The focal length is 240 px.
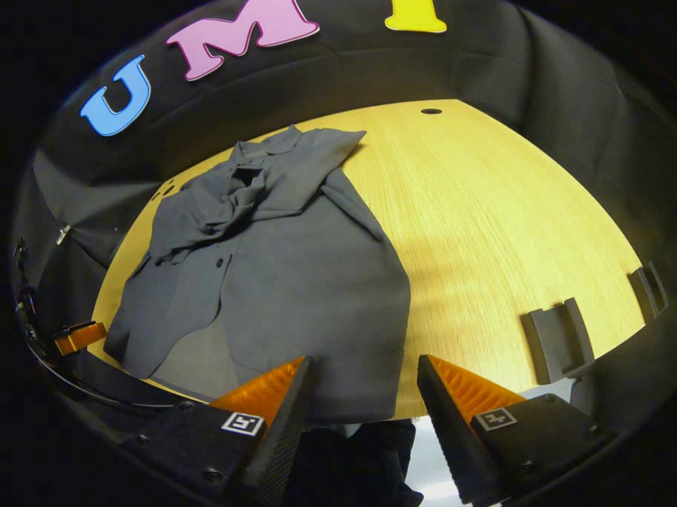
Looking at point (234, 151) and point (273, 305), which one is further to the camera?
point (234, 151)

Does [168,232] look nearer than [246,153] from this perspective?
Yes

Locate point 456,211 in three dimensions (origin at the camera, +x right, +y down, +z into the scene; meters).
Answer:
(0.131, -0.054, 0.238)

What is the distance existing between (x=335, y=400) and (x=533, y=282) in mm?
207

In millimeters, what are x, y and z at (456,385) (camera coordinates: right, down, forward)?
(57, 74, 89)

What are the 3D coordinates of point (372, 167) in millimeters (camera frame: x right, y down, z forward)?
(50, -150, 340)

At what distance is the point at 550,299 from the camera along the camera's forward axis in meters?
0.14

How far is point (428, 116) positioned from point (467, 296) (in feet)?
1.61

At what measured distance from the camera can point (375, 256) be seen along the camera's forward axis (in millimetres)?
228

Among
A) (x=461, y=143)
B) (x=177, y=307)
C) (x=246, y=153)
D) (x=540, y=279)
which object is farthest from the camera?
(x=246, y=153)

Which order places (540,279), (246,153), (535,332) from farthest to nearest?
(246,153) → (540,279) → (535,332)

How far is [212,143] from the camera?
61.5 cm

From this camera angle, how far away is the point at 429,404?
0.10 meters

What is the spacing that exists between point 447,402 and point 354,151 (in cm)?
42.3

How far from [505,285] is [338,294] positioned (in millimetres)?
153

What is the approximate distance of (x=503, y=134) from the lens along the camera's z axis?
32.2 cm

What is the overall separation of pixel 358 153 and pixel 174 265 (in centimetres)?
38.5

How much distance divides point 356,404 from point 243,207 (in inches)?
11.02

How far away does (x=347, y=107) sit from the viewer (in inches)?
22.23

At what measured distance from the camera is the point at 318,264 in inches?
9.61

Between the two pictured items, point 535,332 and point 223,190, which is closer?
point 535,332

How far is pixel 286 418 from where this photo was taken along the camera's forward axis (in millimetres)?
74

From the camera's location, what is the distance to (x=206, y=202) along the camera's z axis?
348 millimetres
